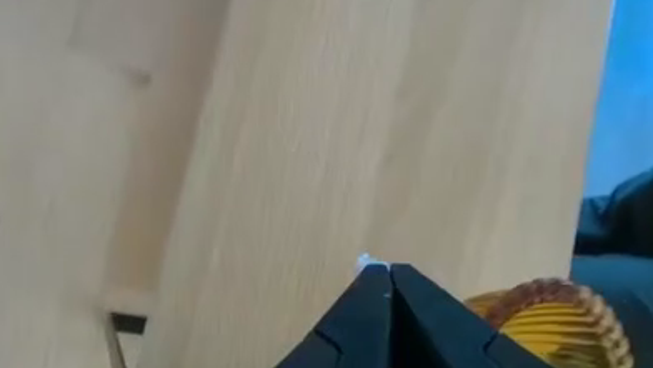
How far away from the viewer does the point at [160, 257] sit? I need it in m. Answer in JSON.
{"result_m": 0.331}

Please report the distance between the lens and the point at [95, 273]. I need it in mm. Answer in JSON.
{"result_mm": 316}

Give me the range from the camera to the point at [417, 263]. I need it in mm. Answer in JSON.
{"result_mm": 235}

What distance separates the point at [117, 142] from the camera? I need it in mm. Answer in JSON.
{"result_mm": 323}

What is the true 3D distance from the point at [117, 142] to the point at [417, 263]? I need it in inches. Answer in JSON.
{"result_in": 7.7}

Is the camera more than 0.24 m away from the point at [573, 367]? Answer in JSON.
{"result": false}

